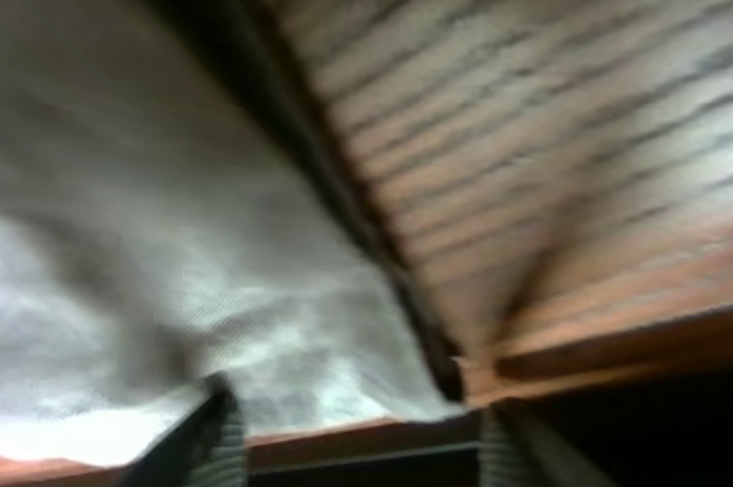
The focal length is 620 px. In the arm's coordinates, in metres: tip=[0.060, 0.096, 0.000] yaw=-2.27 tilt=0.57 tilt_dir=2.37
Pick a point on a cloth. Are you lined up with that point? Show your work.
Cloth: at (48, 242)
Going straight down, the gripper lands at: (360, 407)
Gap right in the image ≈ -0.034 m
Gap up in the image ≈ 0.041 m
Image right, in the arm's axes = (cos(yaw), sin(yaw)) = (cos(-2.27), sin(-2.27)) = (-0.644, -0.765)
Image up, in the arm's axes = (-sin(yaw), cos(yaw)) = (0.765, -0.644)
Move = gap right · image right + gap up · image up = -0.034 · (-0.644, -0.765) + 0.041 · (0.765, -0.644) = (0.053, 0.000) m
Target = tip + move = (0.060, 0.096) + (0.053, 0.000) = (0.113, 0.096) m
Length of the move = √(0.053² + 0.000²) = 0.053 m
Lined up (within 0.02 m)? 0.053 ≥ 0.02, so no
